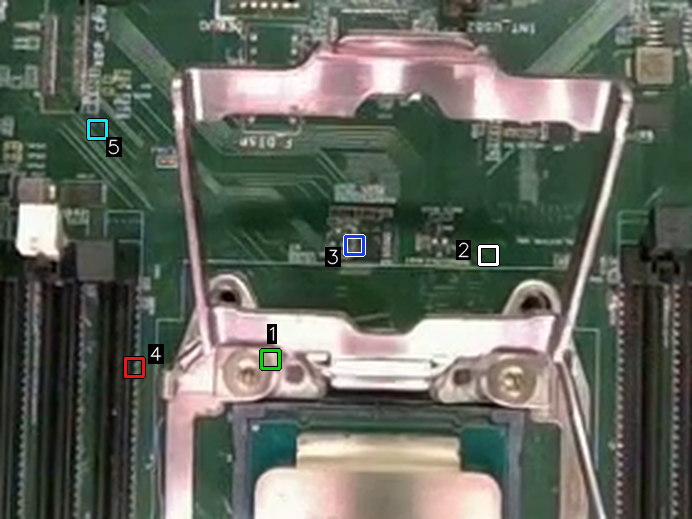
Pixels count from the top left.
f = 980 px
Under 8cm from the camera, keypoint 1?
no
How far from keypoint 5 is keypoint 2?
I'd say 7.5cm.
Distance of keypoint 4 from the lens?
17.8cm from the camera.
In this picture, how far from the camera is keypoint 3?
It's 17.9cm away.
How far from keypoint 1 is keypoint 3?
Around 2.5cm, point to point.
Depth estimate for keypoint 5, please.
17.8cm or so.
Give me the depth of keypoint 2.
It's about 17.9cm away.
